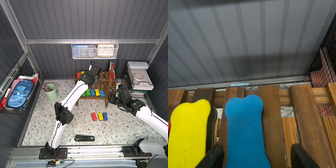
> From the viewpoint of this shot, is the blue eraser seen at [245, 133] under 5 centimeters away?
no
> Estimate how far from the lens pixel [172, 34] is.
about 32.6 centimeters
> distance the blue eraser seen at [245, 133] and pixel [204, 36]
about 31.8 centimeters
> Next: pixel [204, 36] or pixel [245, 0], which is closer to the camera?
pixel [245, 0]
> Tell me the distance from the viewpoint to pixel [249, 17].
about 28.6 centimeters
